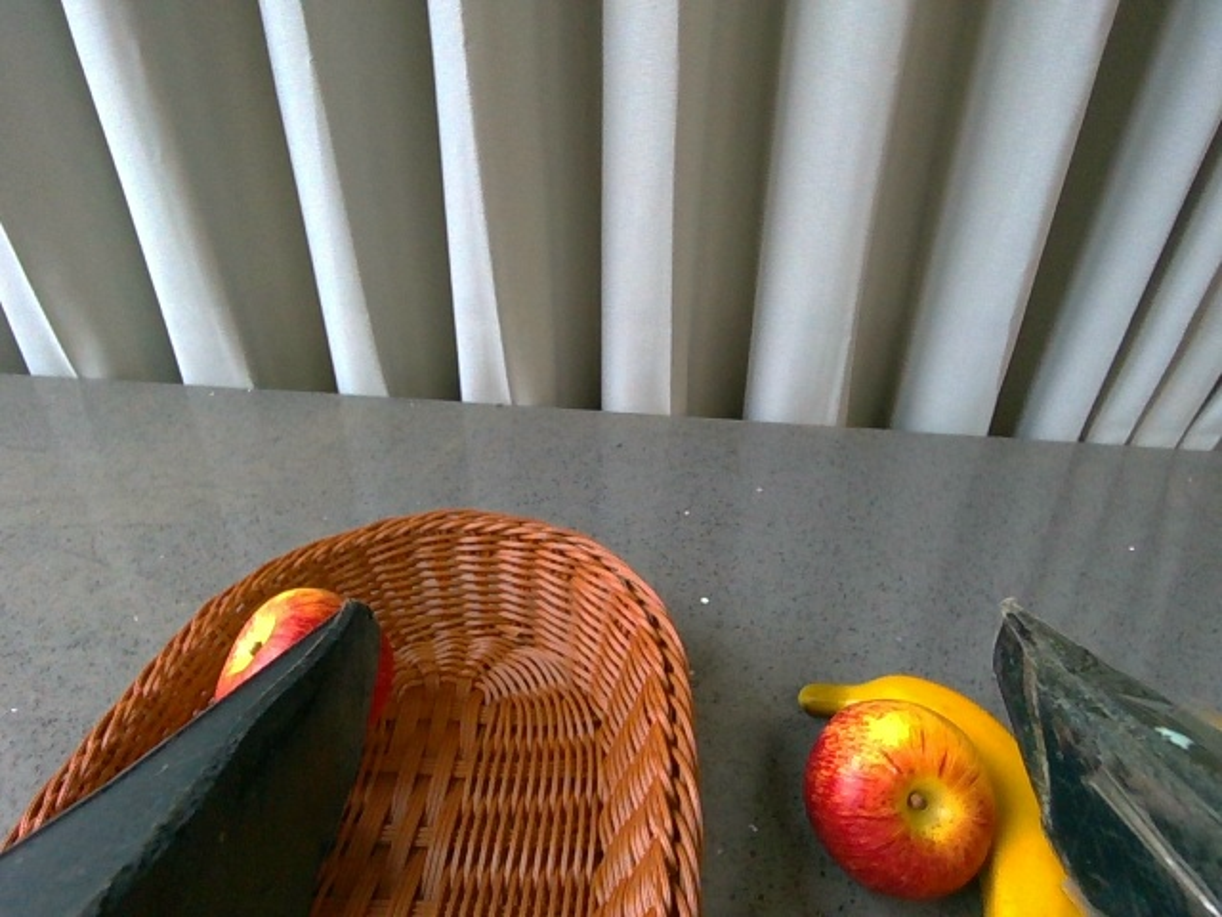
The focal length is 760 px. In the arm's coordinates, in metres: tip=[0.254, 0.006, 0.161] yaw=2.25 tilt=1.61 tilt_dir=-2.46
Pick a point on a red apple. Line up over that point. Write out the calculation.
Red apple: at (902, 810)
Going straight down, the gripper lands: below the image
Offset right in the image: about 0.110 m
Offset up in the image: about 0.116 m
Image right, in the arm's axes = (cos(yaw), sin(yaw)) = (cos(2.25), sin(2.25)) = (-0.628, 0.778)
Image up, in the arm's axes = (-sin(yaw), cos(yaw)) = (-0.778, -0.628)
Move = offset right * image right + offset up * image up = 0.110 * (-0.628, 0.778) + 0.116 * (-0.778, -0.628) = (-0.159, 0.013) m
Goal = tip + move = (0.254, 0.006) + (-0.159, 0.013) = (0.095, 0.019) m
Length of the move = sqrt((-0.159)^2 + 0.013^2) = 0.160 m
Lined up to begin with (within 0.02 m)? 0.160 >= 0.02, so no
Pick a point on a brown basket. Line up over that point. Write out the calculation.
Brown basket: at (527, 778)
Going straight down, the gripper lands: below the image
Offset right in the image: about -0.040 m
Offset up in the image: about 0.159 m
Image right, in the arm's axes = (cos(yaw), sin(yaw)) = (cos(2.25), sin(2.25)) = (-0.628, 0.778)
Image up, in the arm's axes = (-sin(yaw), cos(yaw)) = (-0.778, -0.628)
Move = offset right * image right + offset up * image up = -0.040 * (-0.628, 0.778) + 0.159 * (-0.778, -0.628) = (-0.099, -0.131) m
Goal = tip + move = (0.254, 0.006) + (-0.099, -0.131) = (0.155, -0.125) m
Length of the move = sqrt((-0.099)^2 + (-0.131)^2) = 0.164 m
Lined up to begin with (within 0.02 m)? 0.164 >= 0.02, so no
